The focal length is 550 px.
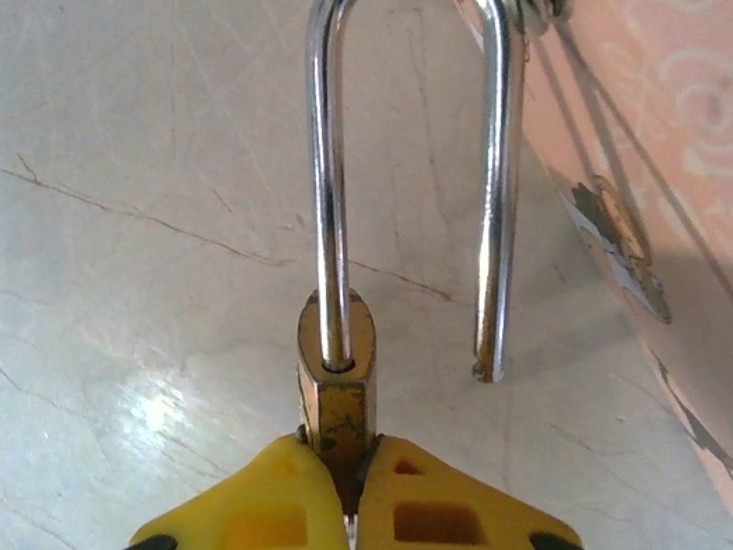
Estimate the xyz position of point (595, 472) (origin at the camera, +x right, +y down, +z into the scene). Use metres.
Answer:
(0.049, 0.043, 0.121)

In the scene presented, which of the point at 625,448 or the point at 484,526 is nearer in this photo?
the point at 484,526

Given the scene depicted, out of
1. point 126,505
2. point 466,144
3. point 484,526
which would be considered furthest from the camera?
point 126,505

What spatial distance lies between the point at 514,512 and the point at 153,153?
3.92 inches

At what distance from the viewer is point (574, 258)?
0.11 m

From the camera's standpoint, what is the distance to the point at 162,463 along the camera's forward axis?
0.13m

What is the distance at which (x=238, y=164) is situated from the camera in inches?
4.62

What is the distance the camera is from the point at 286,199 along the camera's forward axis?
0.12 metres

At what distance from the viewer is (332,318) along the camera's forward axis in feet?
0.27

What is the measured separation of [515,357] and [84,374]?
100mm

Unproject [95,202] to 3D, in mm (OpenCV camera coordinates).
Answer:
(-62, -17, 122)

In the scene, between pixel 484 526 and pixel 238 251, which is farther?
pixel 238 251

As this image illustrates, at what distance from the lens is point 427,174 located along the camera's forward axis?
0.11 meters

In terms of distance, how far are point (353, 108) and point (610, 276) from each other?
6.2 cm

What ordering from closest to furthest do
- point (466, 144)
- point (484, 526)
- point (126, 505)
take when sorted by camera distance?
1. point (484, 526)
2. point (466, 144)
3. point (126, 505)

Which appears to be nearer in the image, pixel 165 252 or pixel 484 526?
pixel 484 526

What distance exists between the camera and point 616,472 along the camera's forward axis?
0.395ft

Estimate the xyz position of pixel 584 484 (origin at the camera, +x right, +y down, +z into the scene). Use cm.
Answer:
(4.7, 4.6, 12.1)

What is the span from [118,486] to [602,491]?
0.371 ft

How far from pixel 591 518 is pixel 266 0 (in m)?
0.13

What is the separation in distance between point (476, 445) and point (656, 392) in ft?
0.13

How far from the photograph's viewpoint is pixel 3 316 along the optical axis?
0.13 m

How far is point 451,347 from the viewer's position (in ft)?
0.39
